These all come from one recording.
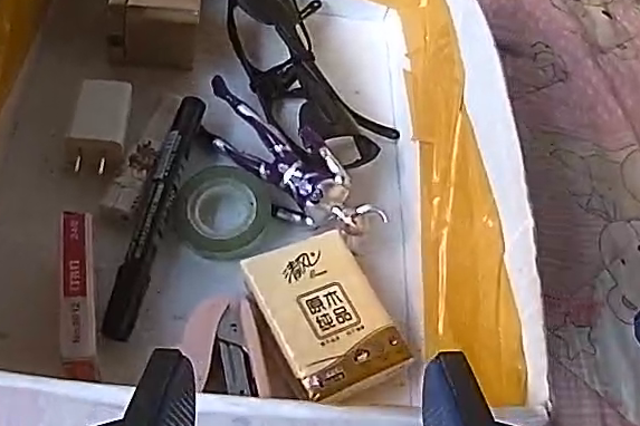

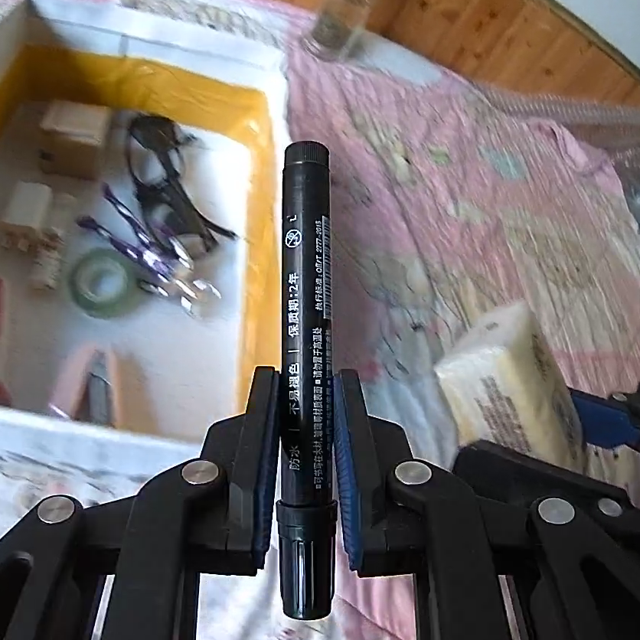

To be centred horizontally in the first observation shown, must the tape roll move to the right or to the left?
Right.
